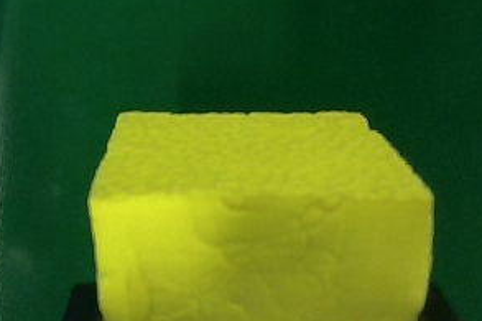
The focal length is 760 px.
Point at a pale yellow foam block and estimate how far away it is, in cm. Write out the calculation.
Location: (262, 237)
Endpoints: (97, 277), (428, 277)
Span in pixels = 428 − 97 = 331 px
Physical span ≈ 5.8 cm
Depth = focal length × physical span ÷ span in pixels = 760 × 5.8 ÷ 331 = 13.3 cm
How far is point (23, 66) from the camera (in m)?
0.25
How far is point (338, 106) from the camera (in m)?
0.27
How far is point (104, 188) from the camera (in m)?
0.14
